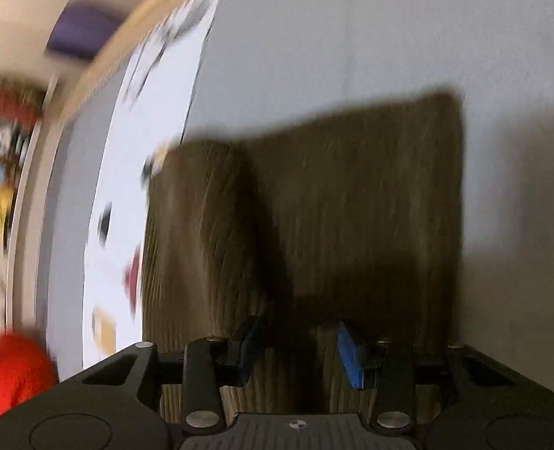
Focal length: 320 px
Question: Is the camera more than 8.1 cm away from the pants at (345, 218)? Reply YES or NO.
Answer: YES

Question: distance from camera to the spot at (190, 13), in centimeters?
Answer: around 40.6 cm

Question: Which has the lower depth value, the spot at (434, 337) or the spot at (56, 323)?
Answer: the spot at (434, 337)

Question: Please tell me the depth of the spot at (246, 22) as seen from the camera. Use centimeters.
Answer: around 29.6 cm

